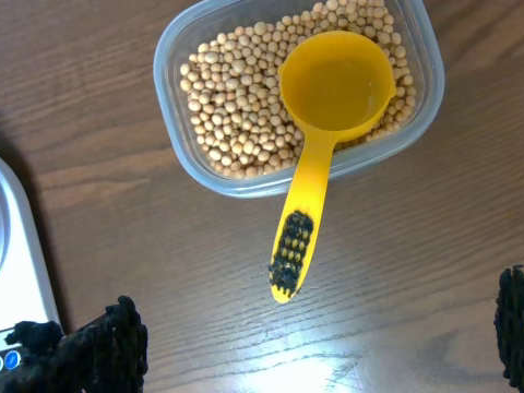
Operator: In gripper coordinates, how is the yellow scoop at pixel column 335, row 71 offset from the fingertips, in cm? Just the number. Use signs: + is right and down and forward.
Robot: 1.7, -5.0, 15.6
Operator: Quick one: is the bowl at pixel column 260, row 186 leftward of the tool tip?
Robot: yes
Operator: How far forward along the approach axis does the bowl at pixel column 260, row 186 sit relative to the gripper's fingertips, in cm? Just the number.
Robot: 11.5
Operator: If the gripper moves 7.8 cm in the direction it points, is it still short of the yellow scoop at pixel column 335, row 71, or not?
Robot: yes
